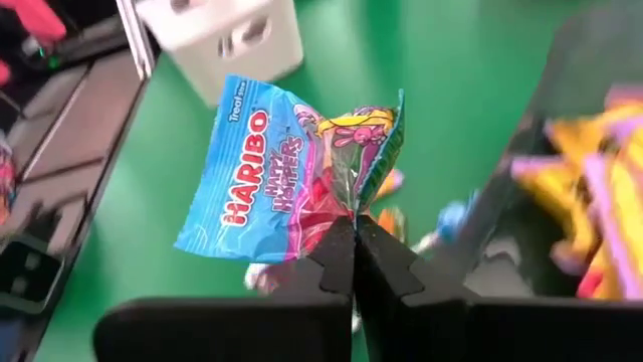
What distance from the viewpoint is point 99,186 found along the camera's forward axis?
32.6cm

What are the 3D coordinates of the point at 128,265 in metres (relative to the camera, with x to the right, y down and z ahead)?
(-0.148, 0.067, 0.251)

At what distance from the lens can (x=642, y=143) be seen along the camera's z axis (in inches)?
5.75

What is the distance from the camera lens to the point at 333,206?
4.38 inches

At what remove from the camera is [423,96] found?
0.937 ft

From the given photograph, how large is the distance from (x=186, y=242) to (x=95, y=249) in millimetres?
207

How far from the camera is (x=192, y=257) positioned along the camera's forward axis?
9.47 inches

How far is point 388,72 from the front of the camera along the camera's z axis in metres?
0.320

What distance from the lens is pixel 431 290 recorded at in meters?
0.062

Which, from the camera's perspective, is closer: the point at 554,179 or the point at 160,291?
the point at 554,179

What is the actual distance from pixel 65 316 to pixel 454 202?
287 mm

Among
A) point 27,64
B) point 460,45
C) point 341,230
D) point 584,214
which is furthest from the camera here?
point 27,64

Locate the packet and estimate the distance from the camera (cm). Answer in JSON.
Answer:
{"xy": [286, 176], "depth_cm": 12.2}

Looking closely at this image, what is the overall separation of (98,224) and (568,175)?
349 millimetres

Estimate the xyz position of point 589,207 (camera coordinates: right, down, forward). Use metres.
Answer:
(0.122, 0.013, 0.146)

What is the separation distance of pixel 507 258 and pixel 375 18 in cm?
32.5

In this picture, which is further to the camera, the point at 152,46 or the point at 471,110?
the point at 152,46

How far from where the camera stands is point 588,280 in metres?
0.127
